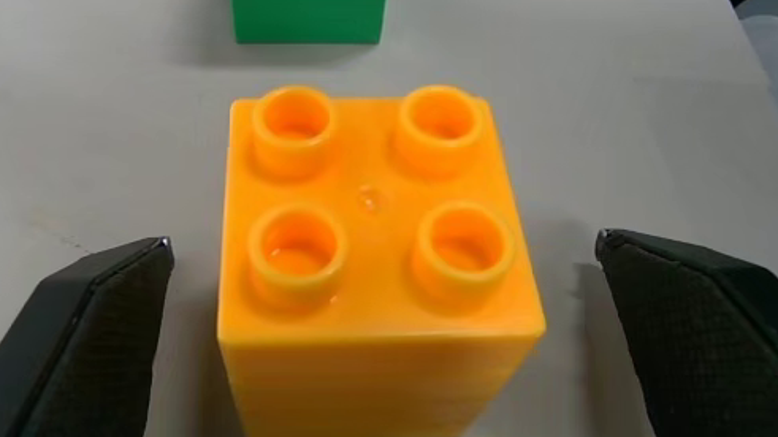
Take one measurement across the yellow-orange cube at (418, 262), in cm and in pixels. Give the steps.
Physical size ≈ 3.4 cm
Edge pixels: (220, 268), (529, 259)
Size in the image = √((529 - 220)² + (268 - 259)²) = 309 px
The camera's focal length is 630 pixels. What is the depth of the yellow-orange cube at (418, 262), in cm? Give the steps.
Depth = focal length × physical size / size in the image = 630 × 3.4 / 309 = 6.9 cm
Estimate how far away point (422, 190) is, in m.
0.074
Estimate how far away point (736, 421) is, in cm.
6.7
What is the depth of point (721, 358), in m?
0.069
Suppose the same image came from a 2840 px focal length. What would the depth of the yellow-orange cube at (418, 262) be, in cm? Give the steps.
Depth = focal length × physical size / size in the image = 2840 × 3.4 / 309 = 31.2 cm
